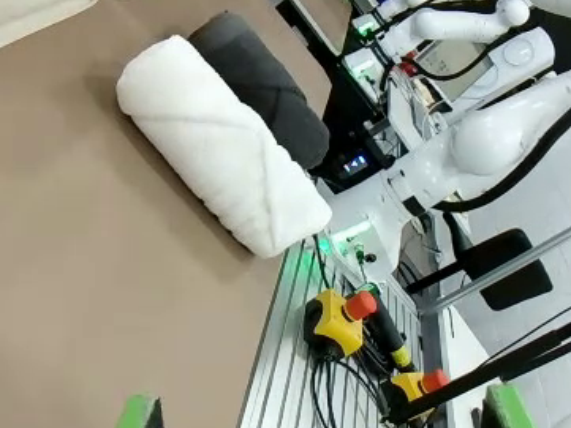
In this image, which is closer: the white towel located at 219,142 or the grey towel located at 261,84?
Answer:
white towel
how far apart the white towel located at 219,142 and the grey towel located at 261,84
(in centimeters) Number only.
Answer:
18
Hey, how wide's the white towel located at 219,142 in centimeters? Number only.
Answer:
9
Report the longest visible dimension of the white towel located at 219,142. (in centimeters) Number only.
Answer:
21
